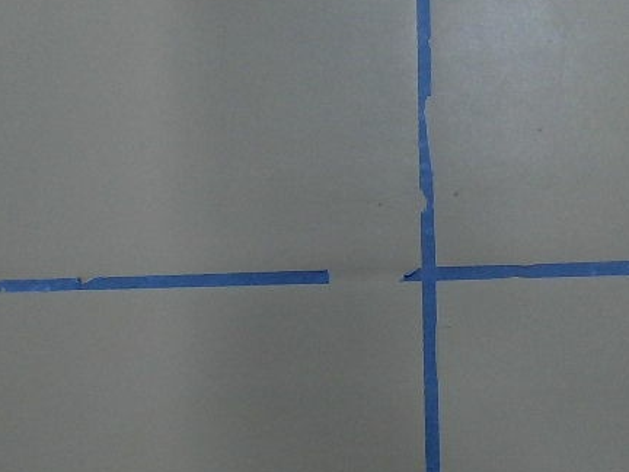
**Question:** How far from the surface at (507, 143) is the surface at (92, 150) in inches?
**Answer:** 12.6 inches

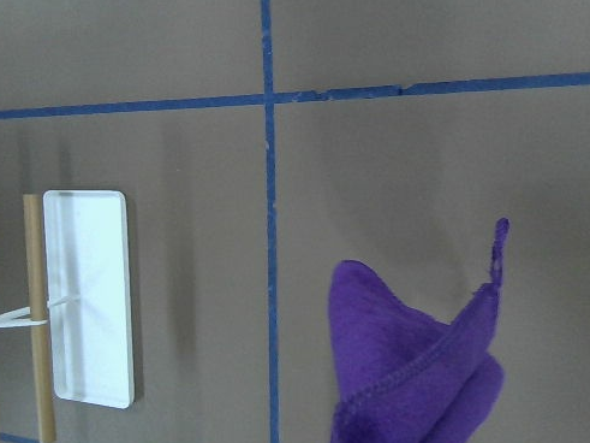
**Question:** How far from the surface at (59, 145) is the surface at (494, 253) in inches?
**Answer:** 18.9 inches

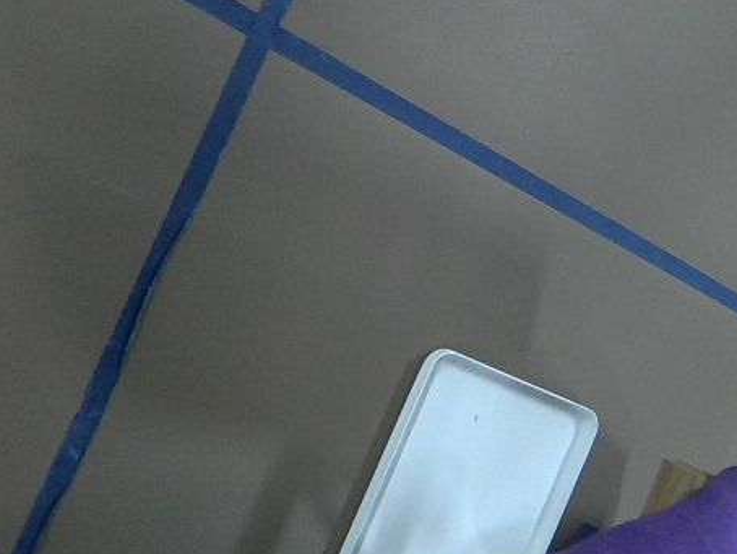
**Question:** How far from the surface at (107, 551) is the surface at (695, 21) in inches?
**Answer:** 14.7 inches

